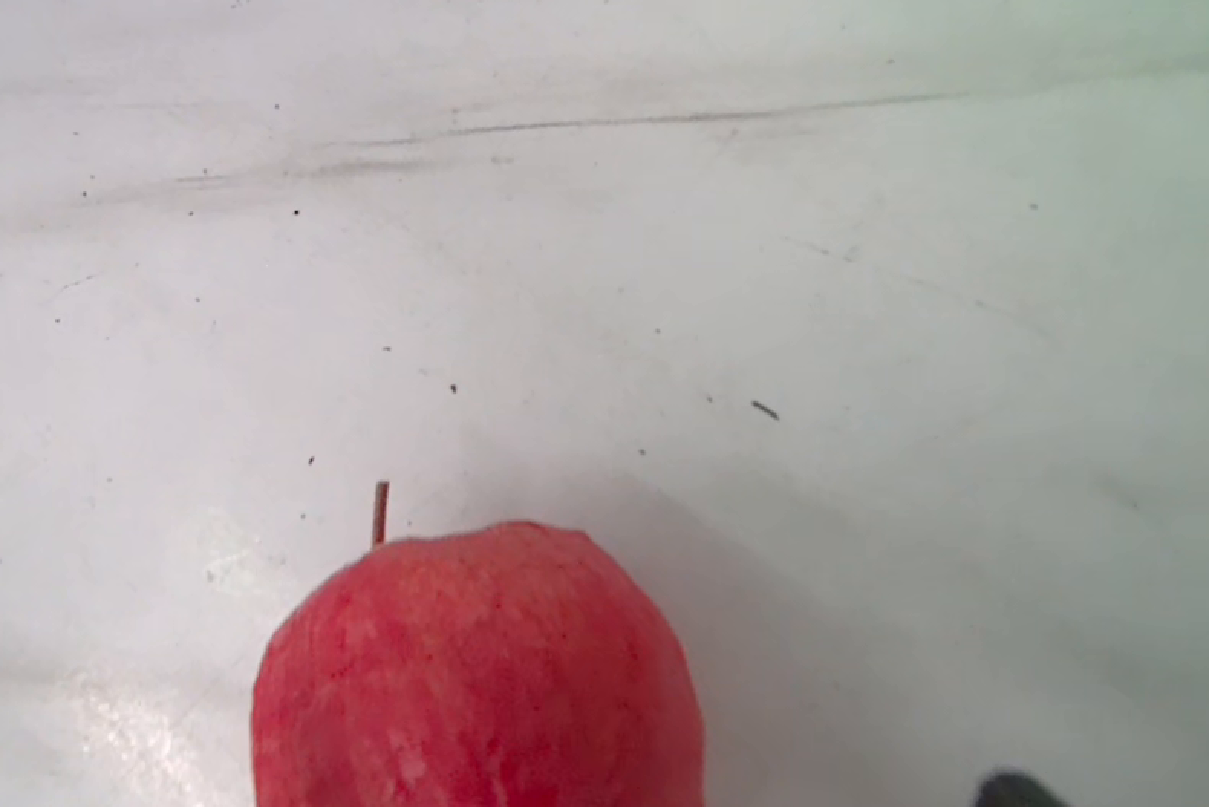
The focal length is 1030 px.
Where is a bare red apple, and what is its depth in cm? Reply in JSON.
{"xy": [470, 697], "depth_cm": 11.9}
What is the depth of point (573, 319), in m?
0.183
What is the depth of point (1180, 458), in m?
0.151
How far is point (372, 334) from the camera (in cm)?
19.4
